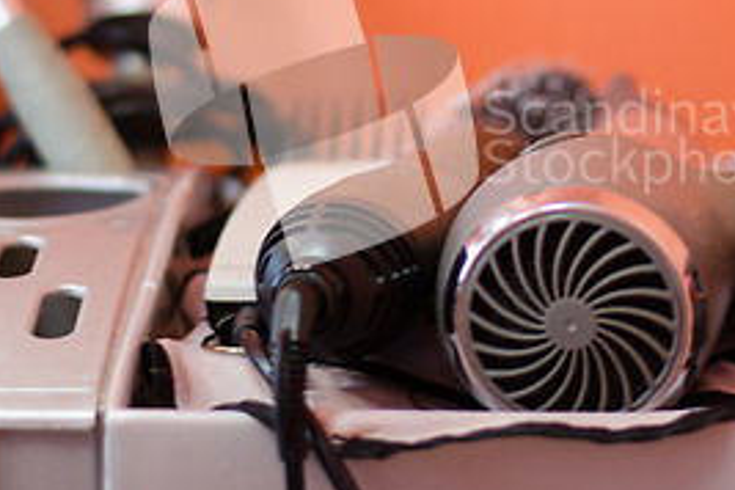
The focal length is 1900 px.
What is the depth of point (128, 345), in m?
0.584
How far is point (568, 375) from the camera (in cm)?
55.5
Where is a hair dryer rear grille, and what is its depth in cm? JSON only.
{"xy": [571, 317], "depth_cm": 55.0}
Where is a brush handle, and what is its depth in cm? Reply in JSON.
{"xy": [53, 100], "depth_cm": 77.3}
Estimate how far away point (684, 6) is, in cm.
90.8
